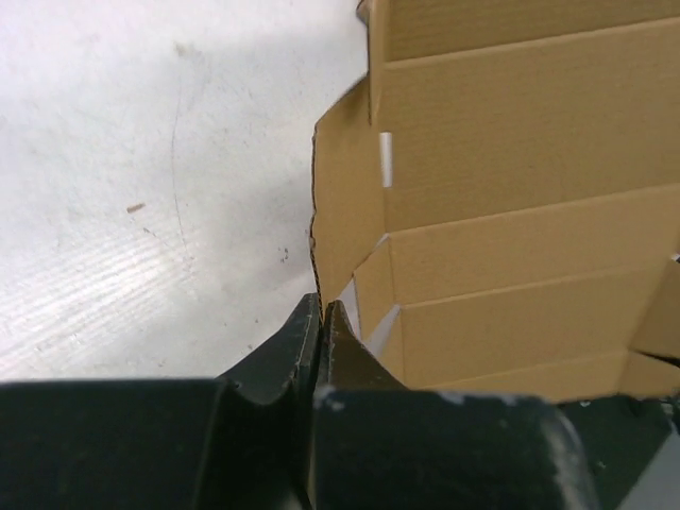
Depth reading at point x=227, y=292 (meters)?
0.309 meters
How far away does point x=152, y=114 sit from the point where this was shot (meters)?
0.302 meters
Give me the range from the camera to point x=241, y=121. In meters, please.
0.330 meters
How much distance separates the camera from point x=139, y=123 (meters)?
0.298 meters
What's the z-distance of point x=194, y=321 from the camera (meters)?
0.297 meters
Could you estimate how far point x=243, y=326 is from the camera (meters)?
0.311 meters
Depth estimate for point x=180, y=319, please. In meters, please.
0.293 meters
